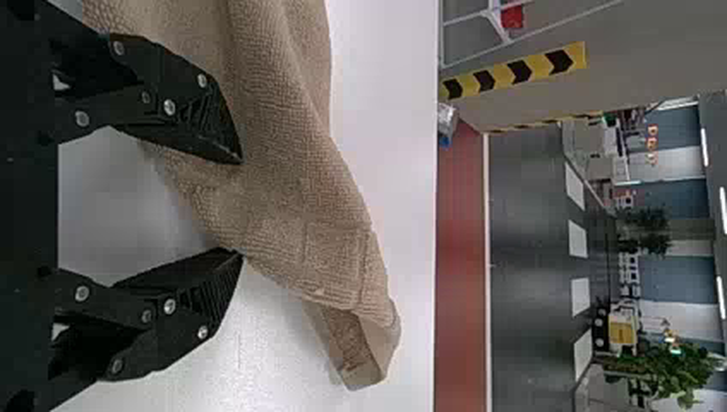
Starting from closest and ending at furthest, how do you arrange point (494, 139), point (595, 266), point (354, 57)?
1. point (354, 57)
2. point (494, 139)
3. point (595, 266)

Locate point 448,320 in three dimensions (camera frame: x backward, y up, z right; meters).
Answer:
(-2.283, -0.711, 0.487)

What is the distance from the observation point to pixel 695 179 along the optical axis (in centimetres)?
1099.8

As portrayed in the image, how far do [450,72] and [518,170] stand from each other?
2.019 meters

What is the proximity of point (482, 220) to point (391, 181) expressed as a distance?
270.2 cm

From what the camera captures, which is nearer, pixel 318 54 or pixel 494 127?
pixel 318 54

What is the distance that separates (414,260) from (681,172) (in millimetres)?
14351

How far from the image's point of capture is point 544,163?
477.4cm

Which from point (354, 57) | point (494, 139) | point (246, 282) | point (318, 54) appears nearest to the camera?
point (246, 282)

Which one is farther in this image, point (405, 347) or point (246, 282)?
point (405, 347)

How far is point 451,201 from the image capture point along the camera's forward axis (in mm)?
2451

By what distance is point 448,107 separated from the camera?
2.041 meters

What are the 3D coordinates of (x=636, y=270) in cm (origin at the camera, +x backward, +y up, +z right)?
(-1257.0, -224.6, 912.7)

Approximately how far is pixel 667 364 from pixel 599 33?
7.660 metres

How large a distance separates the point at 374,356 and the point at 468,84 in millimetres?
2095

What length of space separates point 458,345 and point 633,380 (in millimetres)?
7256

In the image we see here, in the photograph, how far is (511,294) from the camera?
334.5 cm

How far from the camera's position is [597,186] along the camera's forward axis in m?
9.346

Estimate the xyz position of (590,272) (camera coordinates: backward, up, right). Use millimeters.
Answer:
(-7343, -1343, 4400)

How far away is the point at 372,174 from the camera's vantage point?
0.313 meters

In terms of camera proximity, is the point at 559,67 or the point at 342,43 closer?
the point at 342,43

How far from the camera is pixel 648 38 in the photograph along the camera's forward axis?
161.8cm

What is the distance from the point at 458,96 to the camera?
217.7 centimetres
